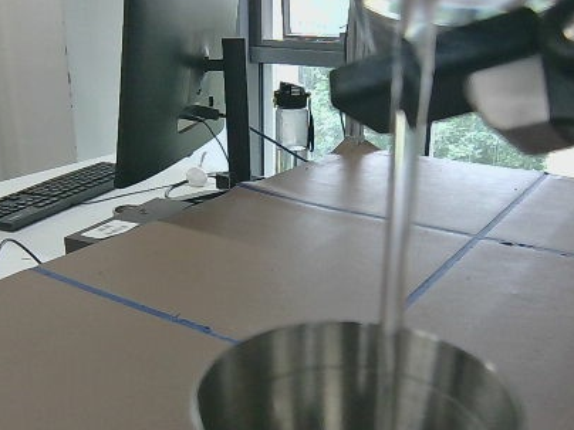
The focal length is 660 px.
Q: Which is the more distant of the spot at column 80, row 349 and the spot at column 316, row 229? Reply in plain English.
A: Between the spot at column 80, row 349 and the spot at column 316, row 229, the one lying at greater depth is the spot at column 316, row 229.
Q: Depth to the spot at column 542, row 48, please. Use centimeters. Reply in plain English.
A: The spot at column 542, row 48 appears at a camera distance of 10.0 centimetres.
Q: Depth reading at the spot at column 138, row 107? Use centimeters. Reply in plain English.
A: The spot at column 138, row 107 appears at a camera distance of 94.3 centimetres.
